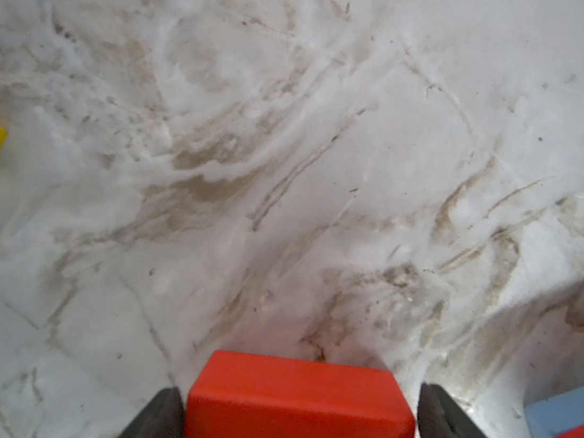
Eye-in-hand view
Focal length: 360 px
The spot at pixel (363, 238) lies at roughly 122 millimeters from the camera.
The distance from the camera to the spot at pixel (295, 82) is 121 millimeters.
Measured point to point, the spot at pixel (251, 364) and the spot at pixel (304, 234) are 42 millimeters apart.
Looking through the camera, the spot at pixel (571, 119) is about 117 millimeters away.
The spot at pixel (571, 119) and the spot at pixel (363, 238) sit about 80 millimeters from each other.
